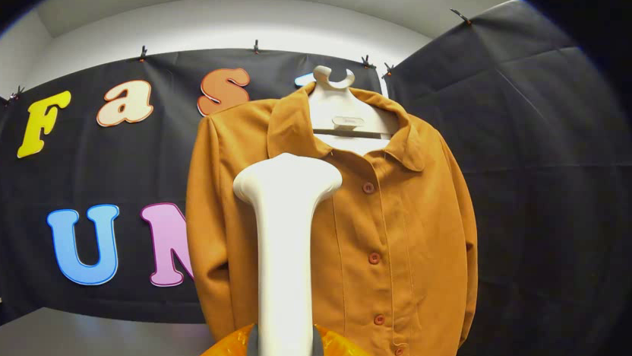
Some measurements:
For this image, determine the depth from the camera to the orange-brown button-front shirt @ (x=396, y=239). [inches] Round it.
13in
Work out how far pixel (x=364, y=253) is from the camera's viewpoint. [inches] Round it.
12in
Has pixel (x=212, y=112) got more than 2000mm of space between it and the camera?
no
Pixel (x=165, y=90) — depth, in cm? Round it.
80cm
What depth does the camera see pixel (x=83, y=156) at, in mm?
602mm
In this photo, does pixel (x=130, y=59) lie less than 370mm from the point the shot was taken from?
no
